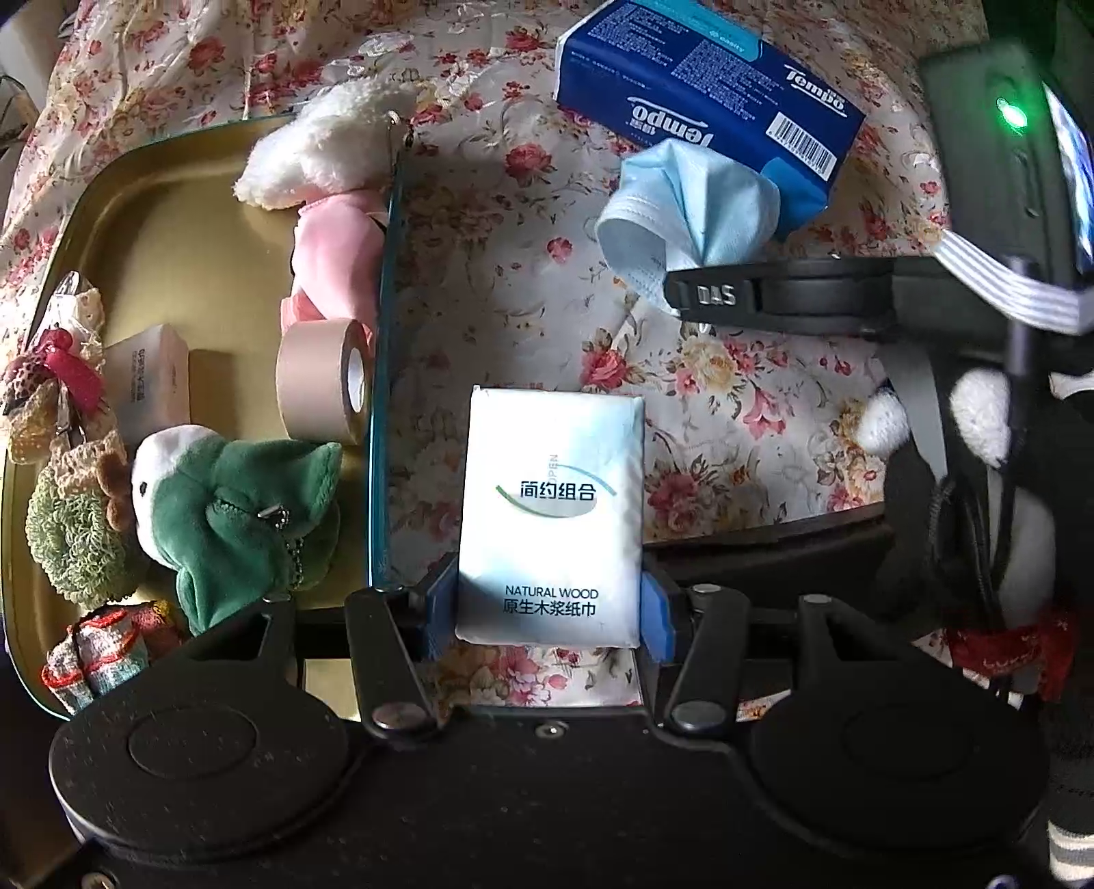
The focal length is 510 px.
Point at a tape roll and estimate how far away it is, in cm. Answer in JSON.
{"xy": [325, 393], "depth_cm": 16.1}
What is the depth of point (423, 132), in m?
0.24
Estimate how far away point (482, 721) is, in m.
0.06
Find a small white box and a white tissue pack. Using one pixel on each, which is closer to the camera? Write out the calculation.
Small white box: at (145, 371), depth ~ 16.6 cm
White tissue pack: at (552, 483), depth ~ 13.5 cm
Compare the depths: 13.5 < 16.6
Closer: white tissue pack
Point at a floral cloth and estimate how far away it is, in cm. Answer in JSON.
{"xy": [511, 297], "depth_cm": 24.0}
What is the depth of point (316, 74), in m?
0.24
